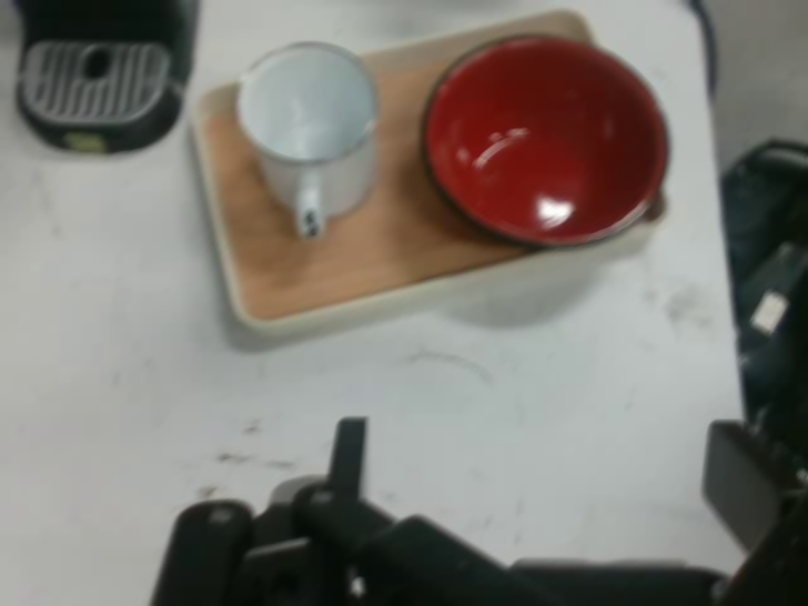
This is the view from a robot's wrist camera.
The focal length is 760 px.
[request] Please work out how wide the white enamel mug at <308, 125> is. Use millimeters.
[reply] 76 mm
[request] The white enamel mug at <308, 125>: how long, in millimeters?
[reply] 107 mm
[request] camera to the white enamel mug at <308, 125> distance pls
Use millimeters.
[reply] 484 mm
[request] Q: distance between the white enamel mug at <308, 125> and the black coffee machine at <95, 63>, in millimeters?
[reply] 173 mm
